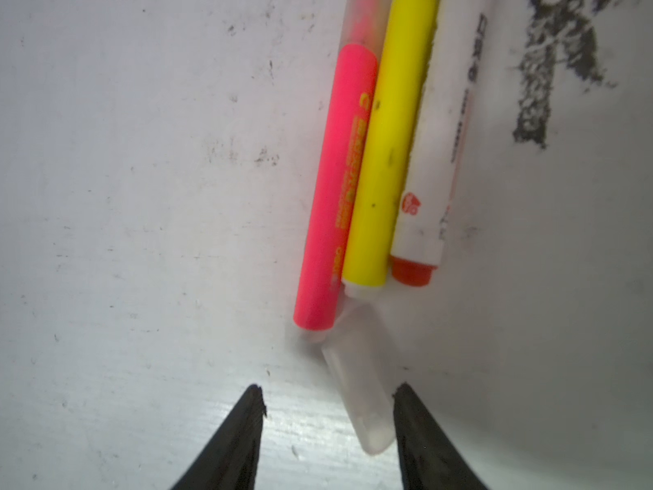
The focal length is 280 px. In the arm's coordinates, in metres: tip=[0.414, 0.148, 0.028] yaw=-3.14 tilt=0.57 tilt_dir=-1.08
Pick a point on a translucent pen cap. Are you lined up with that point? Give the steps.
Translucent pen cap: pixel (358, 382)
Where the gripper would land: (338, 376)
Error right in the image: about 0.008 m
Error up in the image: about -0.001 m
Image right, in the arm's axes = (cos(yaw), sin(yaw)) = (cos(-3.14), sin(-3.14)) = (-1.000, -0.002)
Image up, in the arm's axes = (-sin(yaw), cos(yaw)) = (0.002, -1.000)
Move = error right * image right + error up * image up = 0.008 * (-1.000, -0.002) + (-0.001) * (0.002, -1.000) = (-0.008, 0.001) m
Target = tip + move = (0.414, 0.148) + (-0.008, 0.001) = (0.406, 0.149) m
Length of the move = sqrt((-0.008)^2 + 0.001^2) = 0.008 m
Lined up (within 0.02 m)? 0.008 < 0.02, so yes
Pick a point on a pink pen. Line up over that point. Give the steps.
Pink pen: pixel (333, 191)
Where the gripper would land: (338, 376)
Error right in the image: about 0.002 m
Error up in the image: about 0.067 m
Image right, in the arm's axes = (cos(yaw), sin(yaw)) = (cos(-3.14), sin(-3.14)) = (-1.000, -0.002)
Image up, in the arm's axes = (-sin(yaw), cos(yaw)) = (0.002, -1.000)
Move = error right * image right + error up * image up = 0.002 * (-1.000, -0.002) + 0.067 * (0.002, -1.000) = (-0.002, -0.067) m
Target = tip + move = (0.414, 0.148) + (-0.002, -0.067) = (0.412, 0.081) m
Length of the move = sqrt((-0.002)^2 + (-0.067)^2) = 0.067 m
Lined up to begin with (within 0.02 m)? 0.067 >= 0.02, so no
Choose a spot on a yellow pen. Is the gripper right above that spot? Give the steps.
Yellow pen: pixel (388, 148)
Where the gripper would land: (338, 376)
Error right in the image: about 0.021 m
Error up in the image: about 0.079 m
Image right, in the arm's axes = (cos(yaw), sin(yaw)) = (cos(-3.14), sin(-3.14)) = (-1.000, -0.002)
Image up, in the arm's axes = (-sin(yaw), cos(yaw)) = (0.002, -1.000)
Move = error right * image right + error up * image up = 0.021 * (-1.000, -0.002) + 0.079 * (0.002, -1.000) = (-0.021, -0.079) m
Target = tip + move = (0.414, 0.148) + (-0.021, -0.079) = (0.393, 0.069) m
Length of the move = sqrt((-0.021)^2 + (-0.079)^2) = 0.082 m
Lined up (within 0.02 m)? 0.082 >= 0.02, so no
